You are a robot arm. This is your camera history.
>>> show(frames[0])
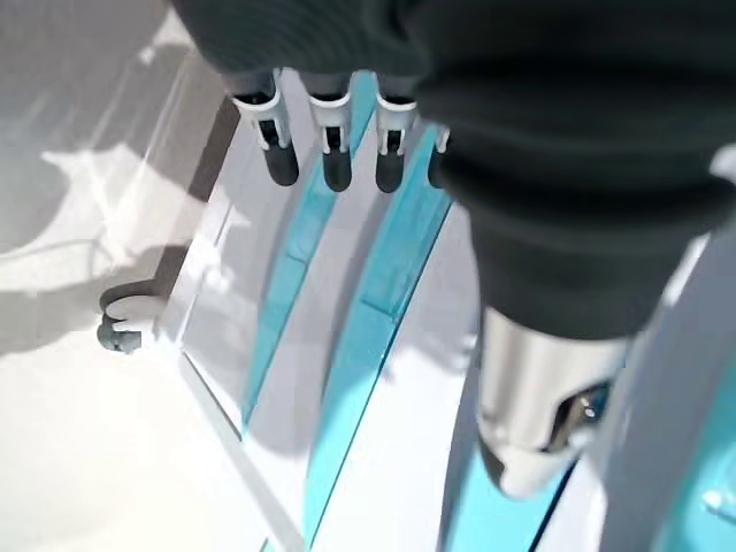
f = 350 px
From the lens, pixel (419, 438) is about 16.0 centimeters away.
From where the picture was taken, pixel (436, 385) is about 15.9 centimeters away.
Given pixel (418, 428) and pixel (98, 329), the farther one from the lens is pixel (98, 329).
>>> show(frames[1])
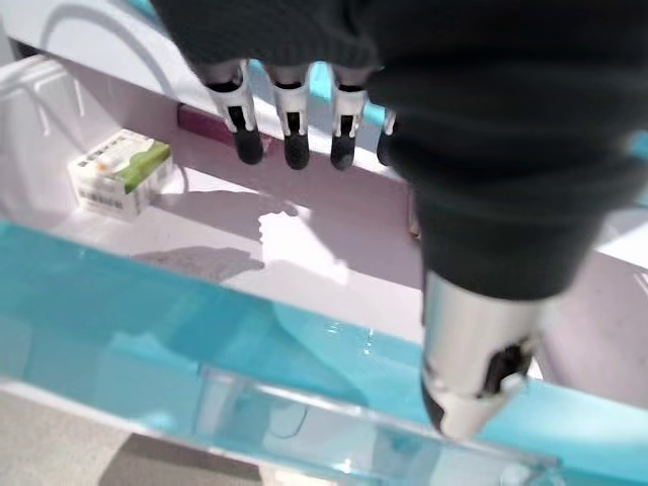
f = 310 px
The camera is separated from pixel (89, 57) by 18.0 centimeters.
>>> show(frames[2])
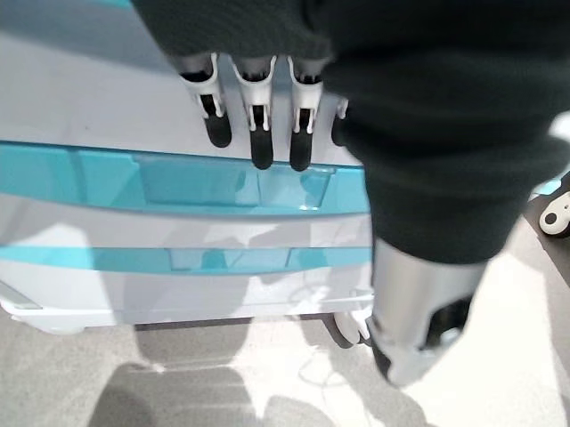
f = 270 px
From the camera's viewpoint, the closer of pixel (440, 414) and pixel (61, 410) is pixel (61, 410).
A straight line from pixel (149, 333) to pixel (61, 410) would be 15.7 centimeters long.
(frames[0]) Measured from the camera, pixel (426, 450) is 16.0 centimeters away.
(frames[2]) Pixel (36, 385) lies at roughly 44.0 centimeters from the camera.
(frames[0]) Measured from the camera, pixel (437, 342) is 16.2 centimeters away.
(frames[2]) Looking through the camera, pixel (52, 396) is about 43.5 centimeters away.
